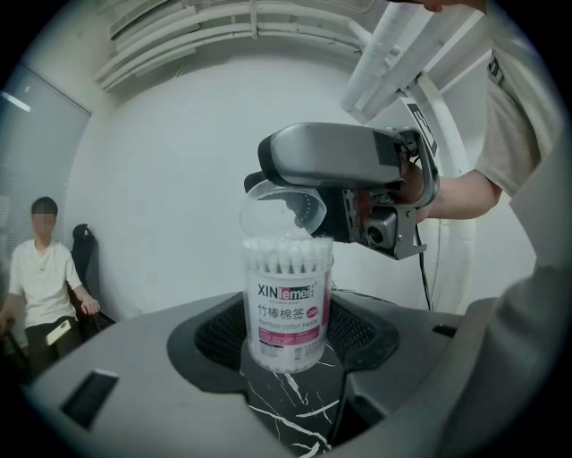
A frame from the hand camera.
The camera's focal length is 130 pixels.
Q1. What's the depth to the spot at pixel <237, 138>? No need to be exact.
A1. ~764 mm.

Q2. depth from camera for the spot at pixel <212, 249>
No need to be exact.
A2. ~745 mm.

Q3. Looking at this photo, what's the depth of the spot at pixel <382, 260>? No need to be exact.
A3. ~828 mm.

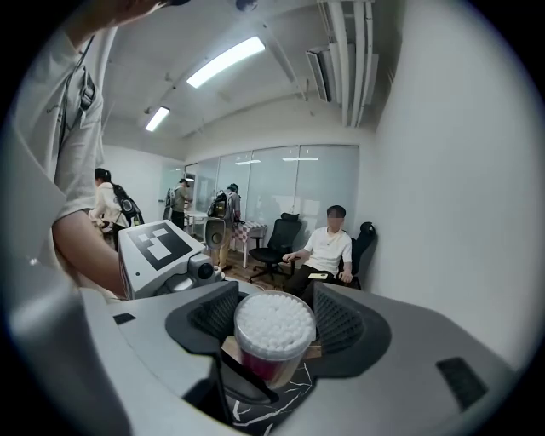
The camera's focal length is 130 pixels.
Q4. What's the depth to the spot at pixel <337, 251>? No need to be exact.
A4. ~1216 mm.

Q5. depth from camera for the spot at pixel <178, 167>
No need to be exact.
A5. ~4011 mm.

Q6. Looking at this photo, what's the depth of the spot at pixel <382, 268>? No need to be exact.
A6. ~1134 mm.

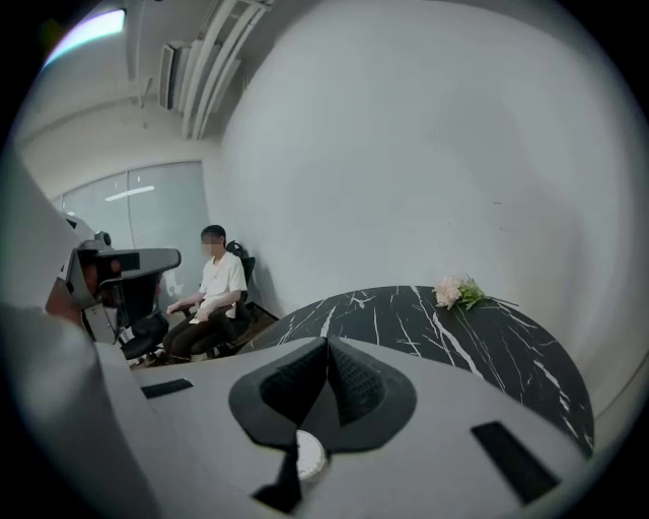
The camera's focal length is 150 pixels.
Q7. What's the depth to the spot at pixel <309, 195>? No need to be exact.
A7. ~828 mm.

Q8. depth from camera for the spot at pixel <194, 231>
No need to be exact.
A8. ~1698 mm.

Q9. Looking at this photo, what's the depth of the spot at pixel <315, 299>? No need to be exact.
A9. ~1083 mm.

